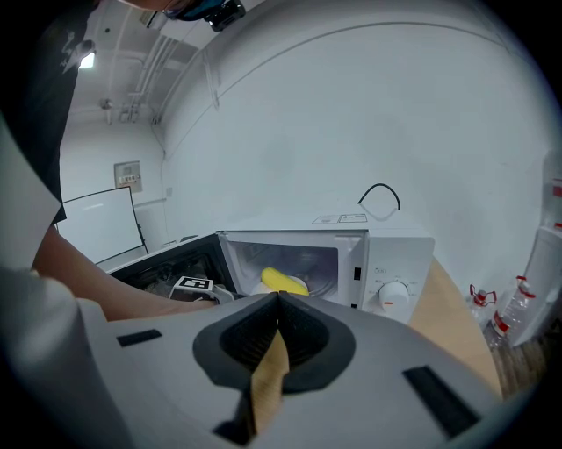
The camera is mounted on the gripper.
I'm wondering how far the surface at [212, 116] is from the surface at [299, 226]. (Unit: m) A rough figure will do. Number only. 1.38
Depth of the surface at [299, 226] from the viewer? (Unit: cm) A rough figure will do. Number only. 22
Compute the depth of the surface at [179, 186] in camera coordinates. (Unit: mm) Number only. 1501
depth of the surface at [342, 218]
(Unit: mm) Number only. 214
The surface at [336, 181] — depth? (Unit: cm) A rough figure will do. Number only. 62
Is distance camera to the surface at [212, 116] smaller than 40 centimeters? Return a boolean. False
